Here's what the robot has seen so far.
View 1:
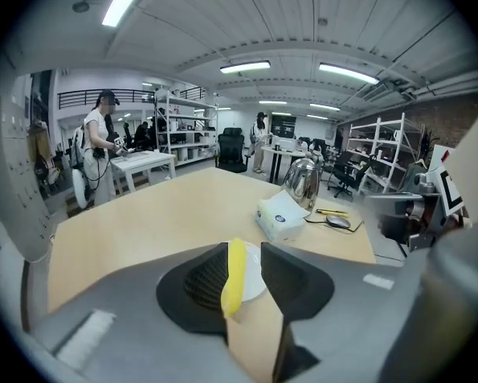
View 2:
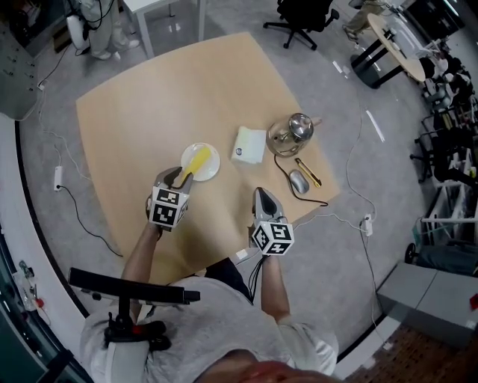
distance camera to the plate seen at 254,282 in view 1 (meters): 0.22
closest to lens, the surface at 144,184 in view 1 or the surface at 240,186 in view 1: surface at 240,186 in view 1
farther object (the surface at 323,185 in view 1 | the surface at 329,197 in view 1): surface at 323,185 in view 1
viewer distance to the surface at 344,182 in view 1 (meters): 2.07
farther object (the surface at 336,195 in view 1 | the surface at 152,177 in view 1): surface at 152,177 in view 1
